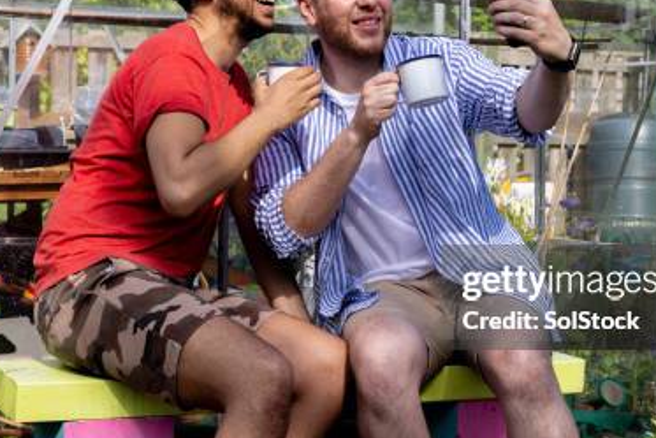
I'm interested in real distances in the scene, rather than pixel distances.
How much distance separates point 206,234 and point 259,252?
0.16 metres

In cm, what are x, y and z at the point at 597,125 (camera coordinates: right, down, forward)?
(95, -33, 446)

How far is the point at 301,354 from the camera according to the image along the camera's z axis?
2768mm

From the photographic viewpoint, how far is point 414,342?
282 cm

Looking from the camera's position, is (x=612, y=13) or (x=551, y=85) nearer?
(x=551, y=85)

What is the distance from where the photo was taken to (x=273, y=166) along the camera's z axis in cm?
315

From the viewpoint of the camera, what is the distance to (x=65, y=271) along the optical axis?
2.90 meters

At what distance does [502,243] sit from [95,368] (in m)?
1.02

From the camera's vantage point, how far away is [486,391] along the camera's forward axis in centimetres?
312

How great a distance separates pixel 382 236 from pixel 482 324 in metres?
0.36

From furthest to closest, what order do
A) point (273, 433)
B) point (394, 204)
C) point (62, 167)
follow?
point (62, 167)
point (394, 204)
point (273, 433)

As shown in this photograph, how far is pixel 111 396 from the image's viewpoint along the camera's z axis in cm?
285

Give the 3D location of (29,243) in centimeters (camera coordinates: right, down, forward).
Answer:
(-91, 7, 386)

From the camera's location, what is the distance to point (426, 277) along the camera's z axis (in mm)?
3134

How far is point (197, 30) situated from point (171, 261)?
57 centimetres

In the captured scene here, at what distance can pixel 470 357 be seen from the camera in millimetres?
2996

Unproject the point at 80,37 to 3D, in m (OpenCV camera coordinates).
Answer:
(-1.32, -0.96, 6.72)

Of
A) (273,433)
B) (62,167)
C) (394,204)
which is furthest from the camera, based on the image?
(62,167)

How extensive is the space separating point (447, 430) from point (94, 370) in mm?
905

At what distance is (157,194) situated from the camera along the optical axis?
291 centimetres

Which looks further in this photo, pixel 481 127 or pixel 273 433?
pixel 481 127

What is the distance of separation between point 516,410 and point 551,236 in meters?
1.75

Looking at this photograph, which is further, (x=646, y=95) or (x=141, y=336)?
(x=646, y=95)
